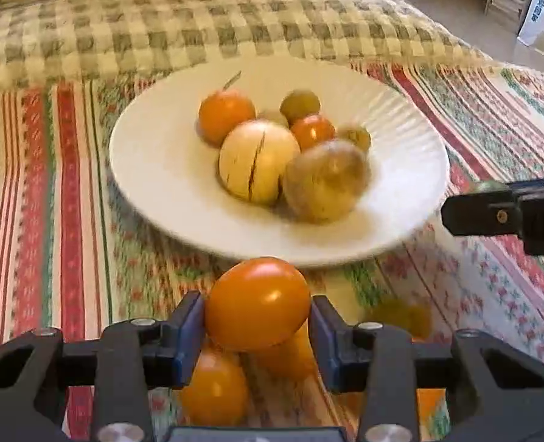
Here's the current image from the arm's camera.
> I'd like the distance from the camera to the orange tomato @ (258,303).
1. 5.6 in
2. 8.8 in
1
> Camera distance of the point at (80,119)?
1. 13.0 in
2. 3.3 in
3. 6.6 in
1
> What's the z-distance of the point at (230,53) from the camera?
1. 63.2 in
2. 14.7 in
3. 38.8 in
4. 23.9 in
2
> Could you estimate how far the point at (171,5) is from the camera?
1. 15.0 in
2. 10.2 in
1
